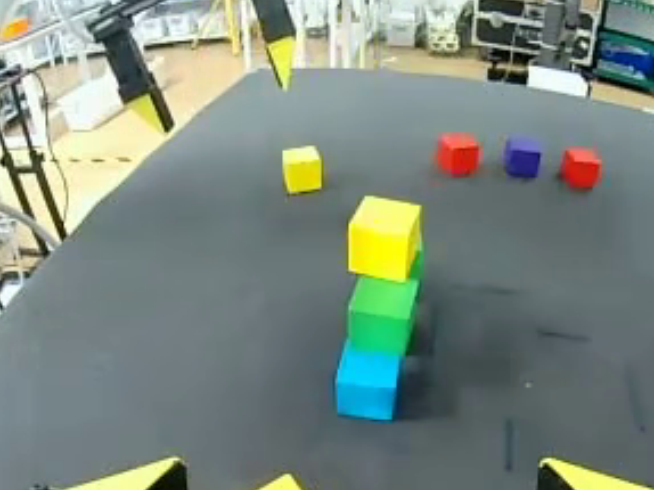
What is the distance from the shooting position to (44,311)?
327 millimetres

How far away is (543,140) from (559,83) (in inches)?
79.65

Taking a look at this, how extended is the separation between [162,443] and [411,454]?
0.134 meters

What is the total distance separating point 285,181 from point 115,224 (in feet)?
0.537

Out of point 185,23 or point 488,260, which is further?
point 185,23

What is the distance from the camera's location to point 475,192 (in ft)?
1.398

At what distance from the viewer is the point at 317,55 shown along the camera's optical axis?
3.345m

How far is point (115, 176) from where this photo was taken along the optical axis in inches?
85.22

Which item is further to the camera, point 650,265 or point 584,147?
point 584,147

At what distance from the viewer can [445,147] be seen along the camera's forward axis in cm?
45.0

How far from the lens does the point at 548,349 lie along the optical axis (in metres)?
0.275

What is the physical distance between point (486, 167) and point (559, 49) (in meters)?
2.329

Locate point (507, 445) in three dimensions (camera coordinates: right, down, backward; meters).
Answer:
(0.093, 0.105, -0.224)

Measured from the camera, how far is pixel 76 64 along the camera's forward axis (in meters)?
3.974

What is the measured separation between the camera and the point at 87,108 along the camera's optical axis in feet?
8.926

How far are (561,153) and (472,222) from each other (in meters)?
0.198

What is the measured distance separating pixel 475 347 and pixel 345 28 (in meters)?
3.026

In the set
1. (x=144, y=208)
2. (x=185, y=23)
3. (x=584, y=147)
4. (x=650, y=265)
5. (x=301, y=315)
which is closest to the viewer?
(x=301, y=315)

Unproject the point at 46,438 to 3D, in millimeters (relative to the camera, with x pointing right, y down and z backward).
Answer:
(-173, 110, -238)

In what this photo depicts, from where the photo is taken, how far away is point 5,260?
1613 millimetres

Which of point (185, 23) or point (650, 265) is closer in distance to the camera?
point (650, 265)

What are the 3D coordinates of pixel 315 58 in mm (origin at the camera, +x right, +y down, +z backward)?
(-104, -1346, -3289)

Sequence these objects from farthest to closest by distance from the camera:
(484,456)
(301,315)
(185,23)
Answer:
(185,23)
(301,315)
(484,456)
